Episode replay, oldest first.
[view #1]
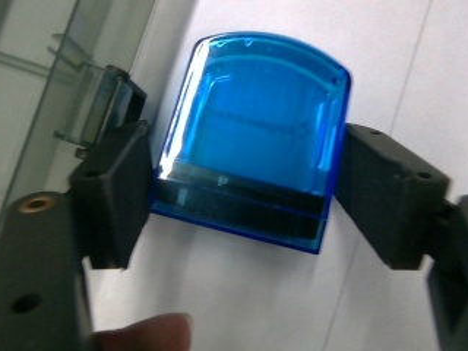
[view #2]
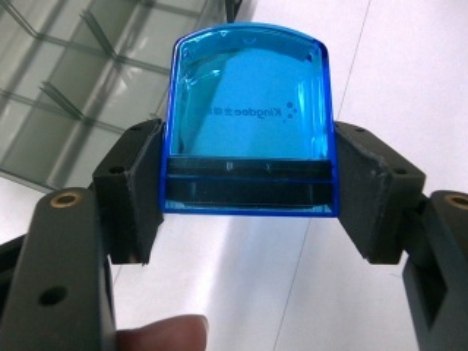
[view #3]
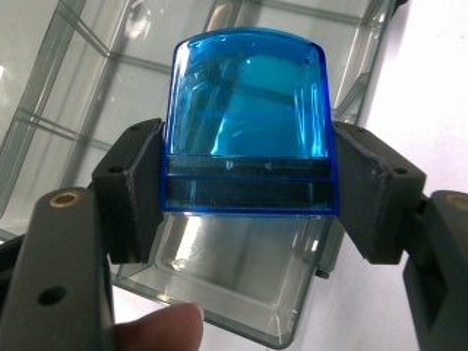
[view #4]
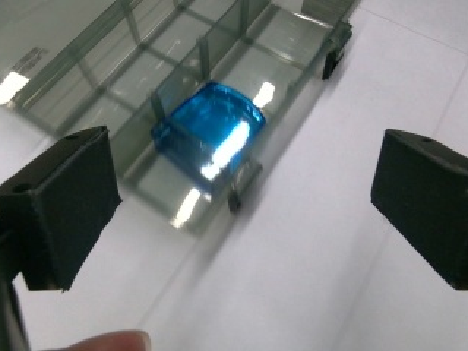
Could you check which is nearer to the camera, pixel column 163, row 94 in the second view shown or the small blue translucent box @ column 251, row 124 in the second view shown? the small blue translucent box @ column 251, row 124 in the second view shown
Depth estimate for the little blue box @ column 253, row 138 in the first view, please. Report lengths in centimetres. about 9.1 centimetres
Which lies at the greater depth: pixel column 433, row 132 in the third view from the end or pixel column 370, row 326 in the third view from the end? pixel column 433, row 132 in the third view from the end
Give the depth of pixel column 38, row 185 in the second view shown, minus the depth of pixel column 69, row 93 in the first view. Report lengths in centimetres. 11.3 centimetres
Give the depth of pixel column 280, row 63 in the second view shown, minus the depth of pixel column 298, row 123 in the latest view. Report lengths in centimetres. -11.3 centimetres
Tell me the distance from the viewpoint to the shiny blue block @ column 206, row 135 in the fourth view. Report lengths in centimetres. about 20.1 centimetres
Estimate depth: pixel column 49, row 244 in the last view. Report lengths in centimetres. about 6.7 centimetres
